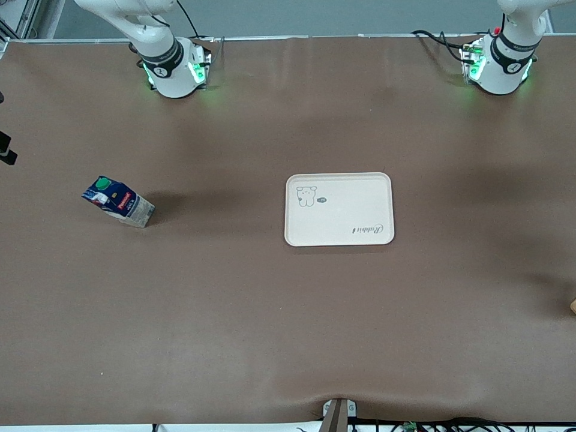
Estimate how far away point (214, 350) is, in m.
1.012
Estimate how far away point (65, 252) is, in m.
1.109
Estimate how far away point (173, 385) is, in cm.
98.0
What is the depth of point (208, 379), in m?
0.988
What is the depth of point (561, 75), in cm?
129.0
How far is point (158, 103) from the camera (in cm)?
128.5
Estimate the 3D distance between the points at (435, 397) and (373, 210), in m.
0.504
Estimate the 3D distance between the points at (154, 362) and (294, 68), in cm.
96.7
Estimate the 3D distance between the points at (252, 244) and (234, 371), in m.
0.331
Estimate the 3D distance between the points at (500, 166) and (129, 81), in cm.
121.9
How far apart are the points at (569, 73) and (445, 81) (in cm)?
40.6
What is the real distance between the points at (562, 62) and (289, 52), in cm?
90.7
